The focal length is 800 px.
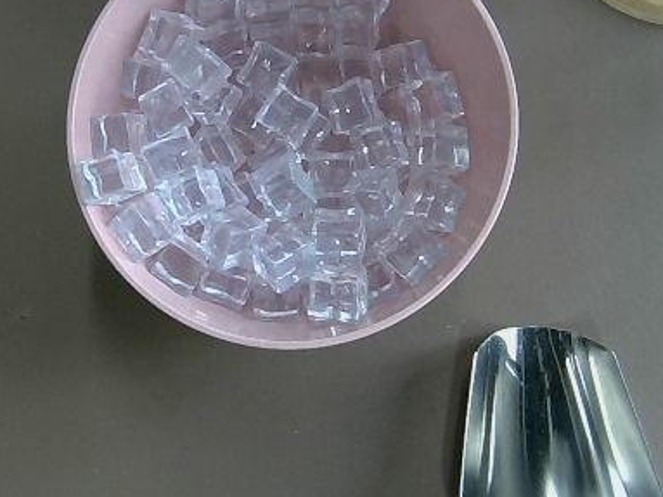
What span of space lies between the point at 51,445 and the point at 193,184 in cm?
17.7

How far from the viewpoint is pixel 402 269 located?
36.4cm

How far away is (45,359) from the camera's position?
43.6 centimetres

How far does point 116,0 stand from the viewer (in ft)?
1.160

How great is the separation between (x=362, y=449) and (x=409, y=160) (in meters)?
0.156

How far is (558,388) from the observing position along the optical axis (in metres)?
0.421

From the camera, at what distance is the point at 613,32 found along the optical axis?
45.3 centimetres

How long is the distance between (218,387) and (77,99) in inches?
6.88

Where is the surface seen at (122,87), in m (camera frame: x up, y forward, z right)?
(0.078, 0.379, -0.102)

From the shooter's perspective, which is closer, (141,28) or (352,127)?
(141,28)

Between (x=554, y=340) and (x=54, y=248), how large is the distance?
0.901 ft

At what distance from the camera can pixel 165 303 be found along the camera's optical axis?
13.54 inches

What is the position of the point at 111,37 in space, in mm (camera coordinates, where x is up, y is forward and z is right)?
(99, 362, -102)

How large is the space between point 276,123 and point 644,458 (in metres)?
0.242

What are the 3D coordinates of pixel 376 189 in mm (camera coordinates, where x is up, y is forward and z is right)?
(29, 390, 21)

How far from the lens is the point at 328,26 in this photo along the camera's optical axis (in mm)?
403

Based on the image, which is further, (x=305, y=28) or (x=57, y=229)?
(x=57, y=229)

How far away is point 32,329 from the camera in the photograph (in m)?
0.437

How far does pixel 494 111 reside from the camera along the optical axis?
1.194 ft

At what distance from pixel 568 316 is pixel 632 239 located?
5.3 centimetres

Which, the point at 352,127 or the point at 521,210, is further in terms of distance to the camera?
the point at 521,210

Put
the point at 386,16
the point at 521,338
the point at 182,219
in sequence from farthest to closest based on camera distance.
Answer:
the point at 521,338 → the point at 386,16 → the point at 182,219

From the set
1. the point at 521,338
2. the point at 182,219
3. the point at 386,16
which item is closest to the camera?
the point at 182,219
